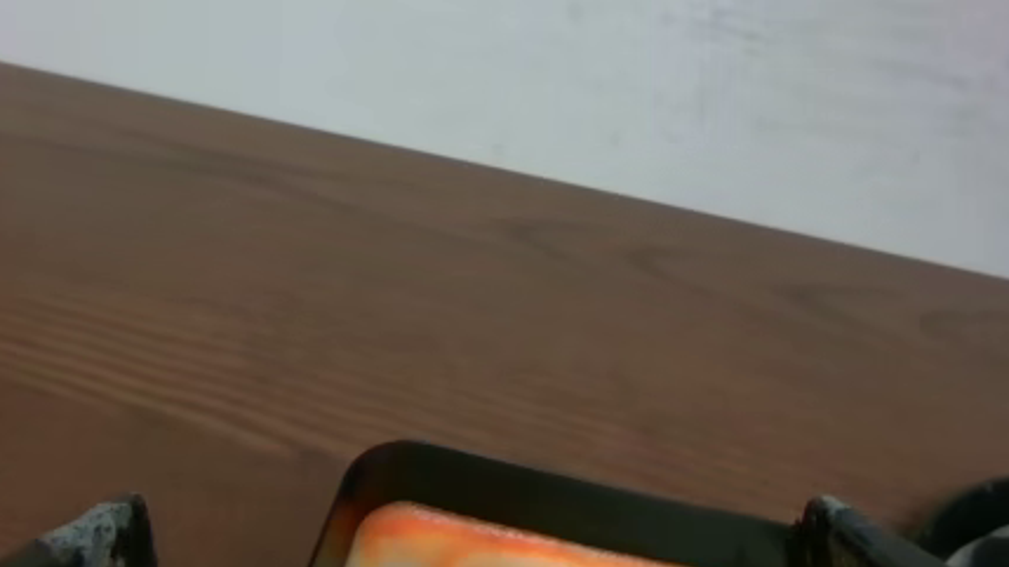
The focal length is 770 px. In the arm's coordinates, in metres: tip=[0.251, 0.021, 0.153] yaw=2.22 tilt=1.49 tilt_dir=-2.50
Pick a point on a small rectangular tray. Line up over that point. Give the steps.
Small rectangular tray: at (492, 478)
Where the gripper would land: below the image
Offset right in the image ≈ 0.032 m
Offset up in the image ≈ 0.154 m
Image right, in the arm's axes = (cos(yaw), sin(yaw)) = (cos(2.22), sin(2.22)) = (-0.605, 0.797)
Image up, in the arm's axes = (-sin(yaw), cos(yaw)) = (-0.797, -0.605)
Move = offset right × image right + offset up × image up = 0.032 × (-0.605, 0.797) + 0.154 × (-0.797, -0.605) = (-0.142, -0.068) m
Target = tip + move = (0.251, 0.021) + (-0.142, -0.068) = (0.109, -0.047) m
Distance to move = √((-0.142)² + (-0.068)²) = 0.157 m
Already lined up (within 0.02 m)? 0.157 ≥ 0.02, so no
